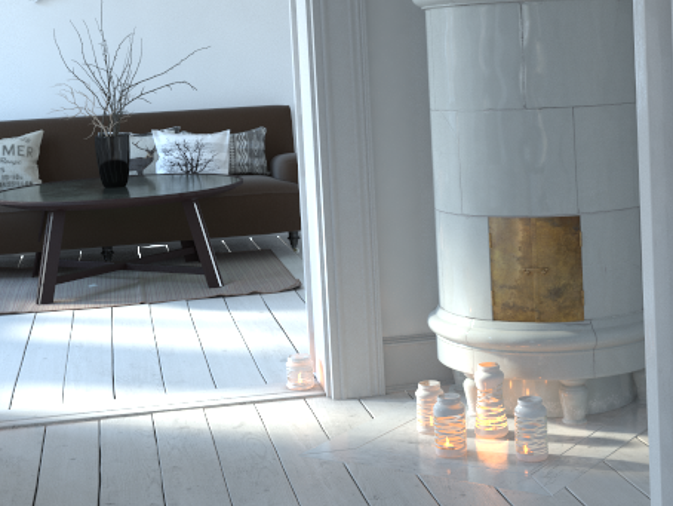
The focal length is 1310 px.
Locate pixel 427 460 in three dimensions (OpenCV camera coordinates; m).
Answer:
(0.25, 0.57, 3.69)

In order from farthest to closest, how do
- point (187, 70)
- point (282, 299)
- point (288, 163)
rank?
point (187, 70) > point (288, 163) > point (282, 299)

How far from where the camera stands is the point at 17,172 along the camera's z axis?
7.54 metres

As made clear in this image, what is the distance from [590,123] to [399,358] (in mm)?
1106

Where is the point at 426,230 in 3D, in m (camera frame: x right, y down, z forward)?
(0.30, -0.08, 4.41)

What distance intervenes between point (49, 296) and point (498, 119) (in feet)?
10.6

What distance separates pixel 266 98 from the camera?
8.24 m

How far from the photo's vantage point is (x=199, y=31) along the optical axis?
26.6 feet

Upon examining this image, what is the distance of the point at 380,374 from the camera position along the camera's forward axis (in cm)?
439

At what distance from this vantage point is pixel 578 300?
152 inches

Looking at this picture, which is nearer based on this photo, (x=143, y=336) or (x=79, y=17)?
(x=143, y=336)

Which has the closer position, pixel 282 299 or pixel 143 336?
pixel 143 336

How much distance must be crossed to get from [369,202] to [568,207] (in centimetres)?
75

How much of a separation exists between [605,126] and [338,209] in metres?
0.94

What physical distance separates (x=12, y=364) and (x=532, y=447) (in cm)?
239

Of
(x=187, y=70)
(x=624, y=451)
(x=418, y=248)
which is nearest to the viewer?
(x=624, y=451)

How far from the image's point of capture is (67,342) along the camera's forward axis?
5533mm

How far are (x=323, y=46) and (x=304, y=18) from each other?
13cm

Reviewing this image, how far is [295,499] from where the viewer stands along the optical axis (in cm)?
344

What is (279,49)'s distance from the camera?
8.21 metres

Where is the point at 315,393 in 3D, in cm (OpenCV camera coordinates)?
(-7, 47, 444)

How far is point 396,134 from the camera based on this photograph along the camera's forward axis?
4349mm

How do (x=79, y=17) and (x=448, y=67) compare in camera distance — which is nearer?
(x=448, y=67)
